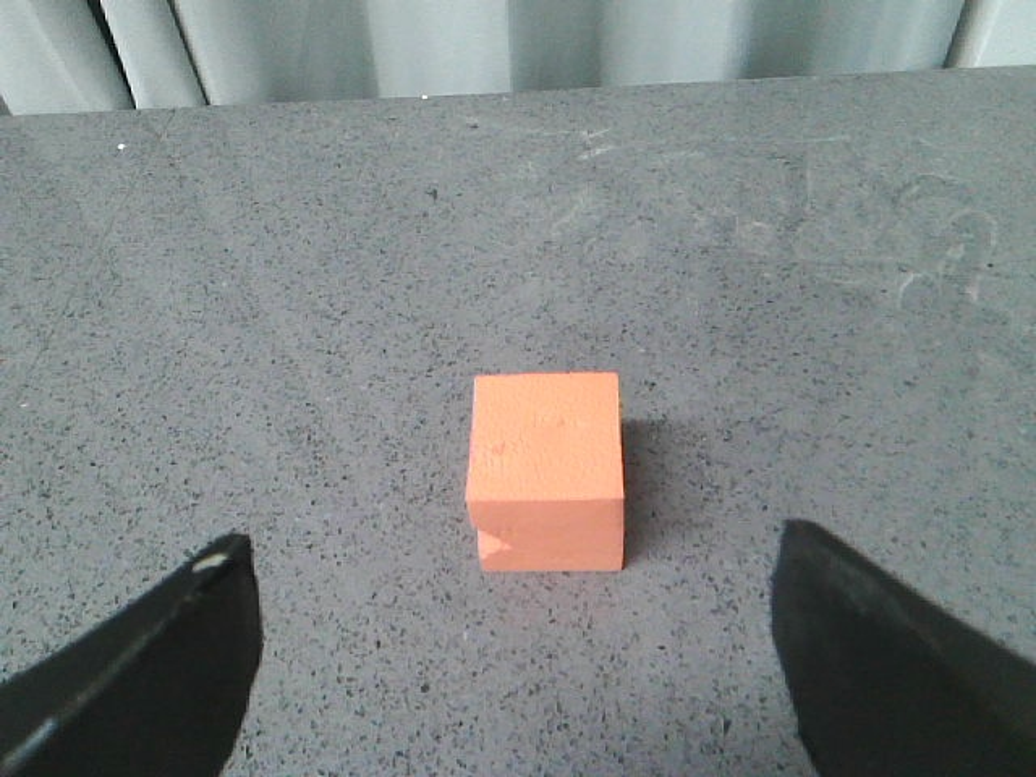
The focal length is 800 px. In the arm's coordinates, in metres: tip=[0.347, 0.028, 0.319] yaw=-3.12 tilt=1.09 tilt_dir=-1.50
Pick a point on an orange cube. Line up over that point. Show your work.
Orange cube: pixel (544, 465)
Where the gripper would land: below the image
Offset right in the image ≈ -0.006 m
Offset up in the image ≈ 0.117 m
Image right, in the arm's axes = (cos(yaw), sin(yaw)) = (cos(-3.12), sin(-3.12)) = (-1.000, -0.022)
Image up, in the arm's axes = (-sin(yaw), cos(yaw)) = (0.022, -1.000)
Move = offset right × image right + offset up × image up = -0.006 × (-1.000, -0.022) + 0.117 × (0.022, -1.000) = (0.009, -0.117) m
Target = tip + move = (0.347, 0.028) + (0.009, -0.117) = (0.356, -0.089) m
Length of the move = √(0.009² + (-0.117)²) = 0.117 m
Lined up before the move (within 0.02 m)? 0.117 ≥ 0.02, so no
